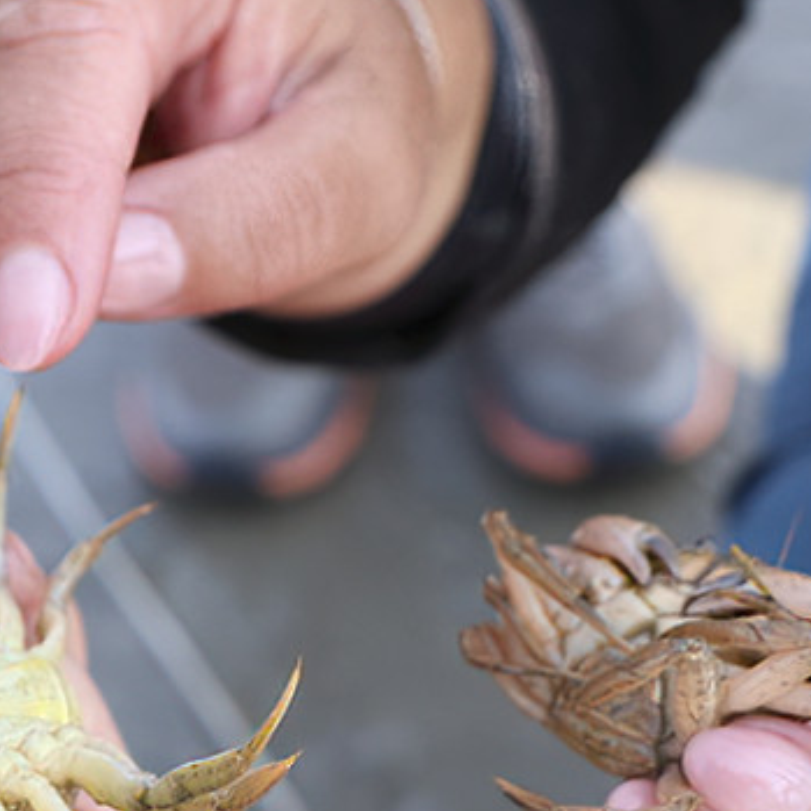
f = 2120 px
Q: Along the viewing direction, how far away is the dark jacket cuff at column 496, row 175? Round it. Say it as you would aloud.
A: Forty-six centimetres
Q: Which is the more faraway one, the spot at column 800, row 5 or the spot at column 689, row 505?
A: The spot at column 800, row 5
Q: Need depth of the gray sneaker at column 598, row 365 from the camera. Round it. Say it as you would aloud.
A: Seventy-two centimetres
